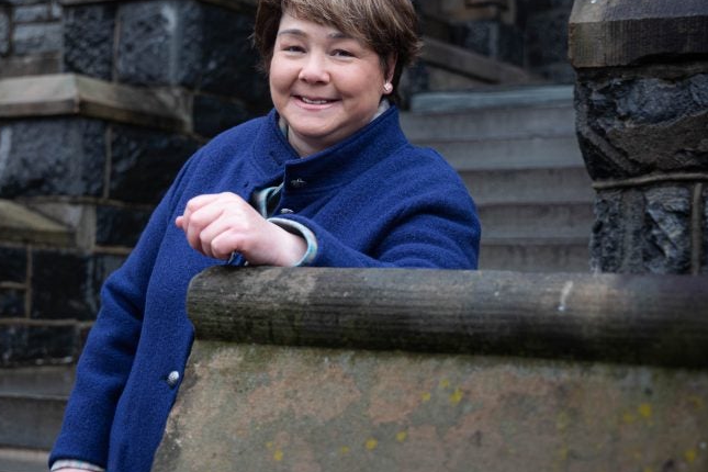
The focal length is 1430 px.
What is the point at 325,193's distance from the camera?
2.03m

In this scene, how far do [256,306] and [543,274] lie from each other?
1.15 feet

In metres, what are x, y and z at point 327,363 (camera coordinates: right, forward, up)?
(-0.03, 1.68, -0.15)

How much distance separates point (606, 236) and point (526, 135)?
3638mm

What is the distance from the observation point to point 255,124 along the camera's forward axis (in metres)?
2.21

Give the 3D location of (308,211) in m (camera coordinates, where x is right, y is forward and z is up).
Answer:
(-0.06, 2.02, 0.03)

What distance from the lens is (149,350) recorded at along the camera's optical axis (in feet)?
6.81

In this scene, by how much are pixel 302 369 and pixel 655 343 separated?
0.42m

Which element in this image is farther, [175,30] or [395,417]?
[175,30]

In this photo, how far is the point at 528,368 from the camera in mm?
1573

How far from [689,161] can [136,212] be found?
408 cm

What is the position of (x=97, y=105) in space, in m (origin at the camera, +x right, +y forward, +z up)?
(-1.12, 6.18, 0.57)

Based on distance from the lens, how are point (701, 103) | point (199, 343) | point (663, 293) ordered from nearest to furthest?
1. point (663, 293)
2. point (199, 343)
3. point (701, 103)

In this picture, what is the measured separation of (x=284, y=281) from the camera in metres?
1.72

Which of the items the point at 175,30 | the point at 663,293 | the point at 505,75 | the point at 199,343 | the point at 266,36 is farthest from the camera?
the point at 505,75

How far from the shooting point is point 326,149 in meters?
2.02

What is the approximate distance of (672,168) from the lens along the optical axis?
9.11 ft

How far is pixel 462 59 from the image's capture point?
822 cm

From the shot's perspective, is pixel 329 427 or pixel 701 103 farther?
pixel 701 103

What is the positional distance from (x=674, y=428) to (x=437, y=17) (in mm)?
8015

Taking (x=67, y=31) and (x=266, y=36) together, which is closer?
(x=266, y=36)

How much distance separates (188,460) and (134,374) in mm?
420

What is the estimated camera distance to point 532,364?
157 centimetres
